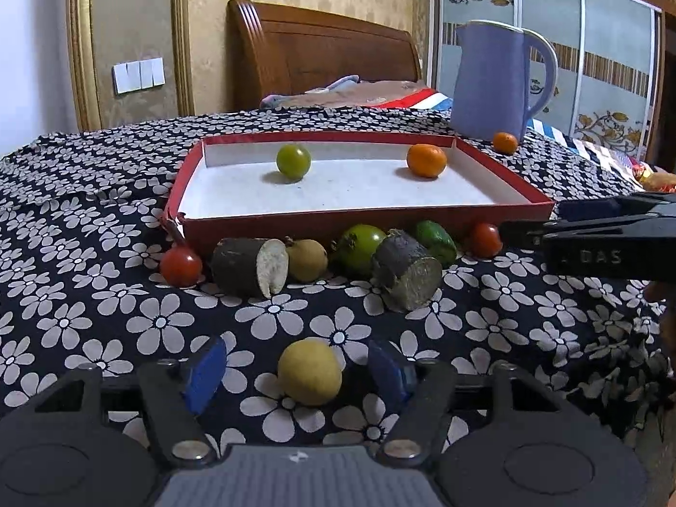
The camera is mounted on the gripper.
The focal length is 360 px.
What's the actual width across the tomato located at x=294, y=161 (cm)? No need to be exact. My estimate is 4cm.
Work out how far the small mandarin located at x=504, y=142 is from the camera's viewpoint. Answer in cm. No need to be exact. 49cm, roughly.
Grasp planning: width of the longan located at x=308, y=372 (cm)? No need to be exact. That'd be about 3cm.
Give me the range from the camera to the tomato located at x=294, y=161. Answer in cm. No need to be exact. 35cm or so.
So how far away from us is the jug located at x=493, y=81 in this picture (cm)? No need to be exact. 52cm or so.
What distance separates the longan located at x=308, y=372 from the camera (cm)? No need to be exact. Maybe 14cm.
